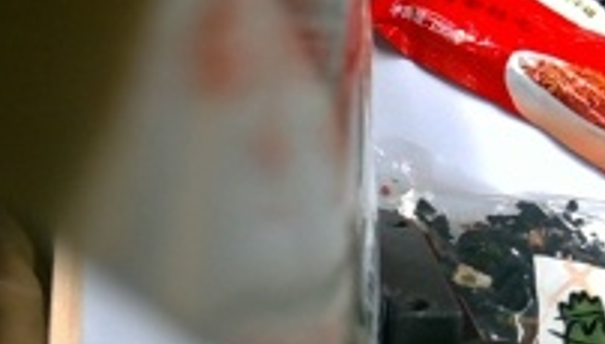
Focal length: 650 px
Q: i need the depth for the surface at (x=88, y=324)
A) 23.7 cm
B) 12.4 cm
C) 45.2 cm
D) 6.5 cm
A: A)
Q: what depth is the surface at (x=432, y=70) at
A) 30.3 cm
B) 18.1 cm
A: A)
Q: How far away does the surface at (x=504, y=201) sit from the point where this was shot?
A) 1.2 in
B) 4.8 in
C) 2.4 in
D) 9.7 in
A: D)
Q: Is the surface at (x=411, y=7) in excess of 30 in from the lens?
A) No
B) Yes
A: A)
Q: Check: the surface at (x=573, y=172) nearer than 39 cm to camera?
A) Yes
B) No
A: A)
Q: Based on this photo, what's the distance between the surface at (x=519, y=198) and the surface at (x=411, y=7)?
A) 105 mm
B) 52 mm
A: A)
